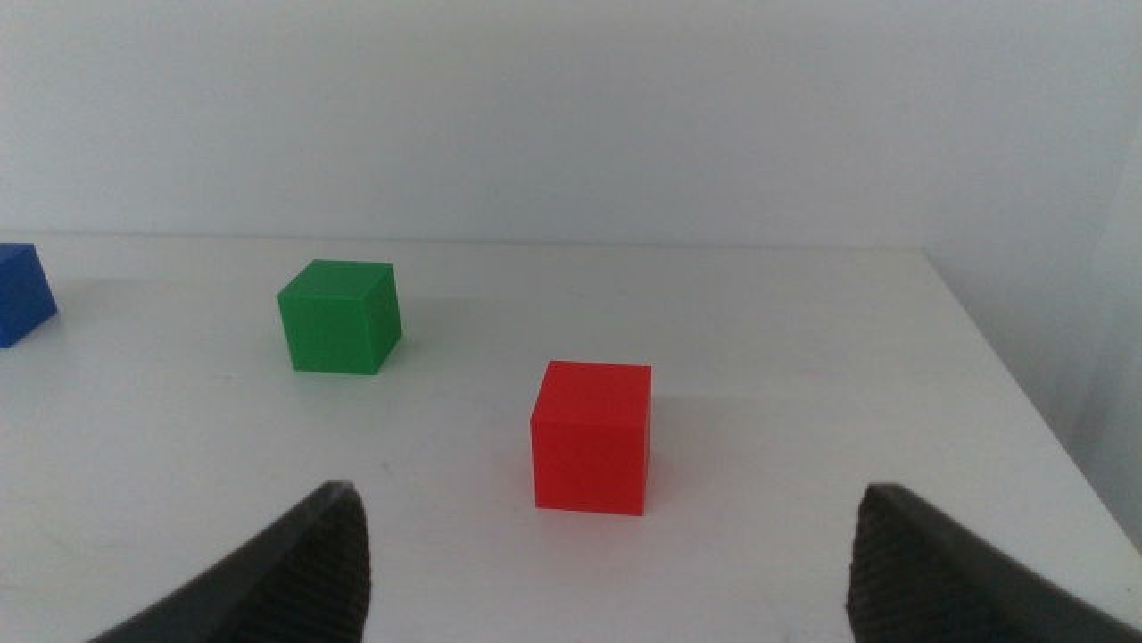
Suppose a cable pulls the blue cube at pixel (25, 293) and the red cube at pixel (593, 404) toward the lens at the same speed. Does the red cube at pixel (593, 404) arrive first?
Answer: yes
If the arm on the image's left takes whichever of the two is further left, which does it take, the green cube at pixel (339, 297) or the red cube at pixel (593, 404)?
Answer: the green cube
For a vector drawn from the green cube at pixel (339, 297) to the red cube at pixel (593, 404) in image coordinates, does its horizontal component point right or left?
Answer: right
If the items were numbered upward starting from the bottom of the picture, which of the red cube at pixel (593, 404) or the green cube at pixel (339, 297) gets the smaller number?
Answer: the red cube
